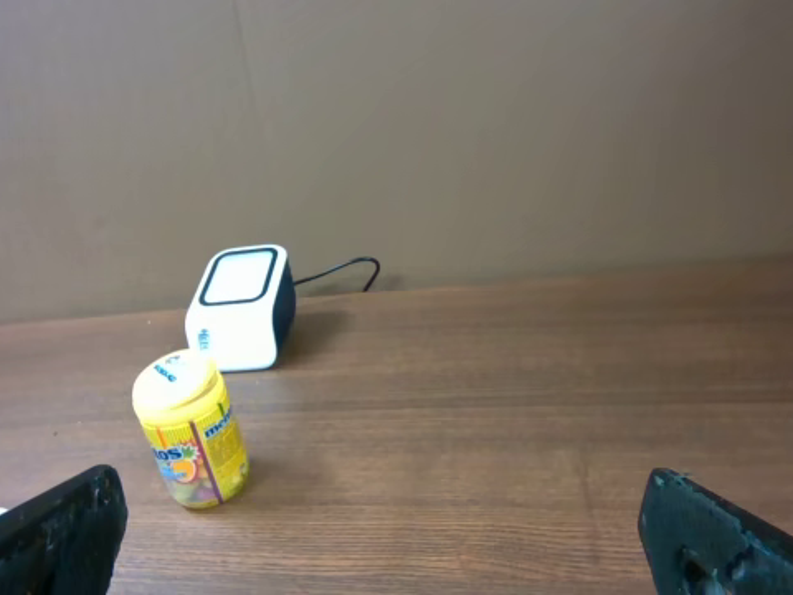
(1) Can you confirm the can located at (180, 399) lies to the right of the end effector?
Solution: no
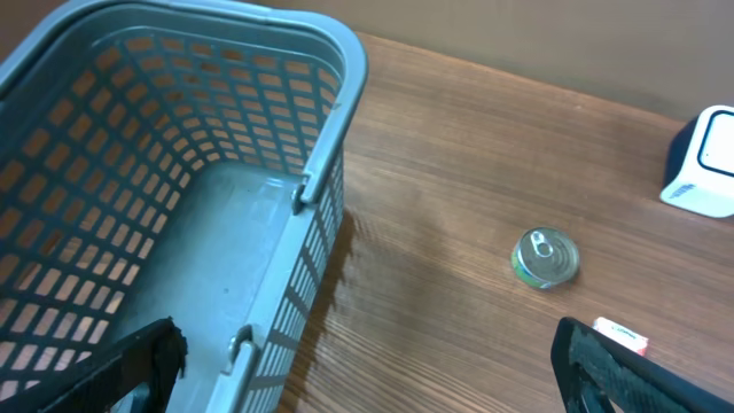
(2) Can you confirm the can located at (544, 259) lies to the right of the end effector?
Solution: yes
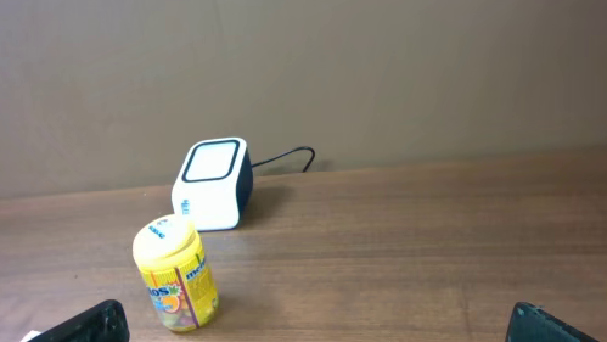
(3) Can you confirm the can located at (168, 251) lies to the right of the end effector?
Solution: no
